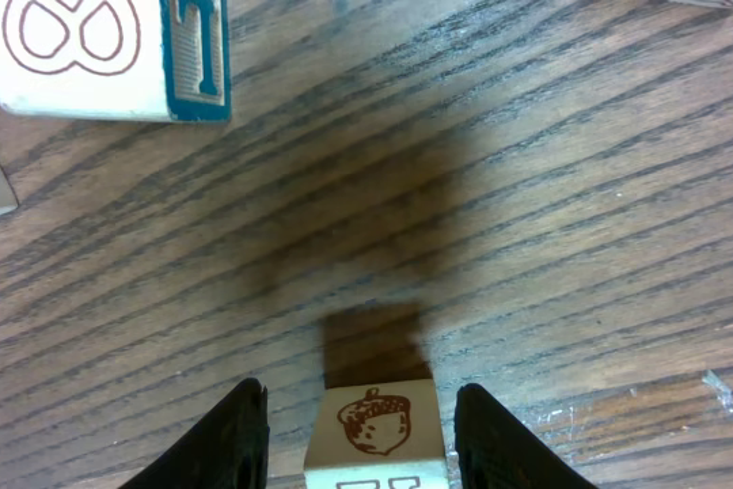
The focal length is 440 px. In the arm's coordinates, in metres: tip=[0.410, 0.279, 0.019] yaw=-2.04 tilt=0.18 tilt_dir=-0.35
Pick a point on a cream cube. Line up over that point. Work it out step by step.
Cream cube: pixel (378, 448)
Where the gripper would land: (373, 351)
Error right in the picture ≈ 0.002 m
Error up in the picture ≈ -0.008 m
Picture right, in the arm's axes = (cos(yaw), sin(yaw)) = (cos(-2.04), sin(-2.04)) = (-0.452, -0.892)
Picture up, in the arm's axes = (-sin(yaw), cos(yaw)) = (0.892, -0.452)
Move = error right × picture right + error up × picture up = 0.002 × (-0.452, -0.892) + (-0.008) × (0.892, -0.452) = (-0.008, 0.002) m
Goal = tip + move = (0.410, 0.279) + (-0.008, 0.002) = (0.402, 0.281) m
Distance to move = √((-0.008)² + 0.002²) = 0.008 m
Lined up before moving (within 0.02 m)? 0.008 < 0.02, so yes
